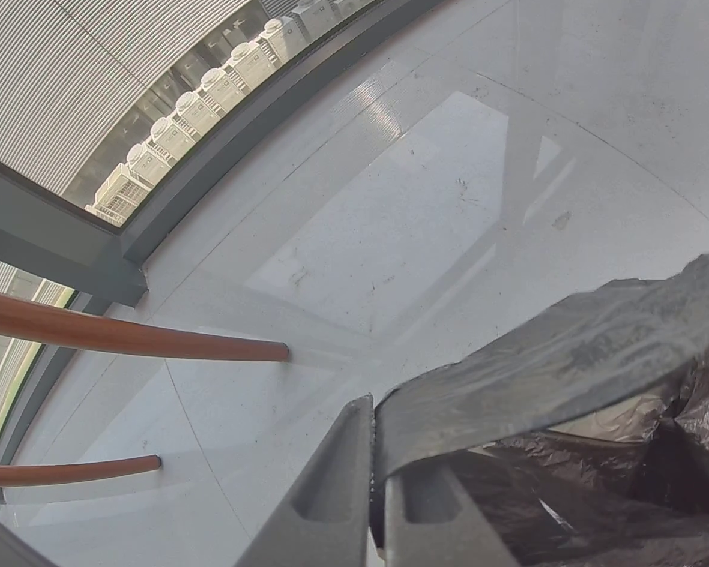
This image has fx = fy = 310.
pixel 283,102 camera depth: 56.7 centimetres
pixel 147,33 distance from lens: 39.1 centimetres
depth to pixel 449,266: 40.3 centimetres
true distance pixel 83,216 to pixel 223,82: 42.1 centimetres
camera distance pixel 169,295 minus pixel 470,314: 19.8 centimetres
pixel 169,295–pixel 449,266 distance: 52.6 centimetres
pixel 283,102 → pixel 470,314 length: 53.5 centimetres
